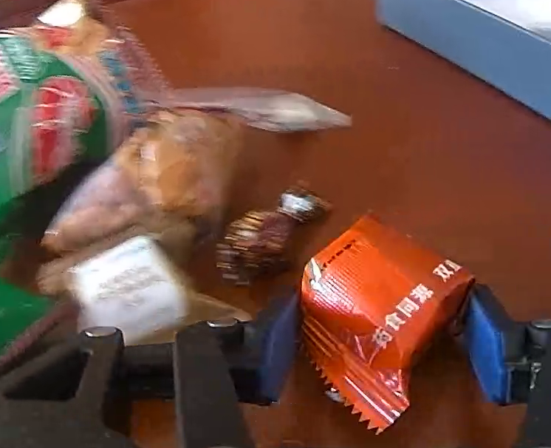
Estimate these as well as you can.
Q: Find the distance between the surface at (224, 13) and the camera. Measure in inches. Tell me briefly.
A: The surface at (224, 13) has a depth from the camera of 14.9 in.
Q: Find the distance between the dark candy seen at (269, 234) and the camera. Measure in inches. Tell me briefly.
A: The dark candy seen at (269, 234) has a depth from the camera of 7.7 in.
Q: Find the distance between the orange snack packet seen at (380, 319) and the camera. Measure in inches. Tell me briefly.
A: The orange snack packet seen at (380, 319) has a depth from the camera of 5.0 in.
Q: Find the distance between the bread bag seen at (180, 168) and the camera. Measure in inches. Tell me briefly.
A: The bread bag seen at (180, 168) has a depth from the camera of 7.4 in.
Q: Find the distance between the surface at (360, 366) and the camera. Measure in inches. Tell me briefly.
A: The surface at (360, 366) has a depth from the camera of 5.3 in.
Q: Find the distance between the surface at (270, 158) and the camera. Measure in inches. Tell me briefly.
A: The surface at (270, 158) has a depth from the camera of 9.7 in.
